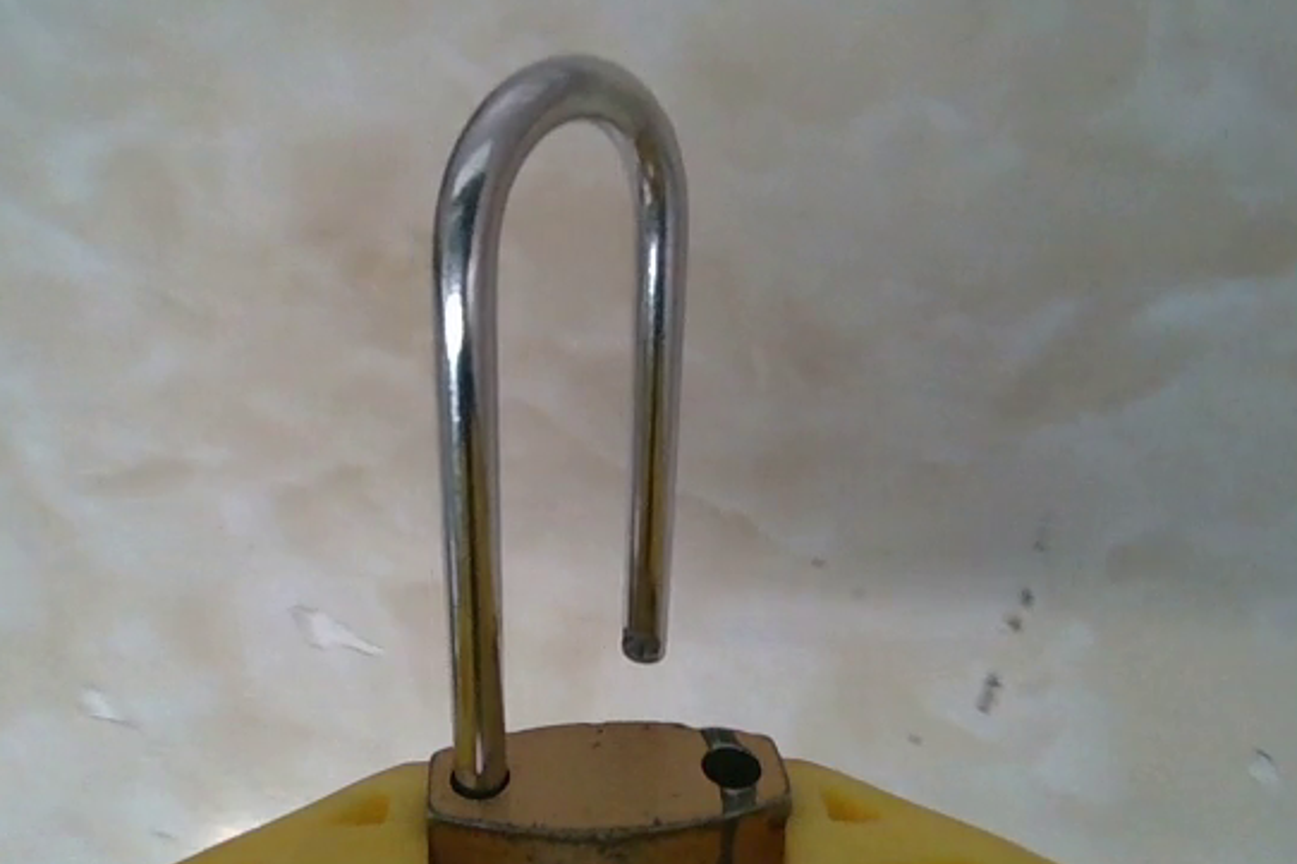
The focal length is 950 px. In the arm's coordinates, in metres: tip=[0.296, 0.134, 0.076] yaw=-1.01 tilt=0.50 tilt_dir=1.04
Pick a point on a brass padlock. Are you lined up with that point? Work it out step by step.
Brass padlock: at (606, 860)
Going straight down, the gripper lands at: (573, 820)
Offset right in the image: about 0.008 m
Offset up in the image: about 0.005 m (as if seen from straight overhead; perspective puts the point's pixel below the landing spot)
Image right, in the arm's axes = (cos(yaw), sin(yaw)) = (cos(-1.01), sin(-1.01)) = (0.532, -0.847)
Image up, in the arm's axes = (-sin(yaw), cos(yaw)) = (0.847, 0.532)
Move = offset right * image right + offset up * image up = 0.008 * (0.532, -0.847) + 0.005 * (0.847, 0.532) = (0.008, -0.004) m
Goal = tip + move = (0.296, 0.134) + (0.008, -0.004) = (0.304, 0.130) m
Distance to move = sqrt(0.008^2 + (-0.004)^2) = 0.009 m
Lined up (within 0.02 m)? 0.009 < 0.02, so yes
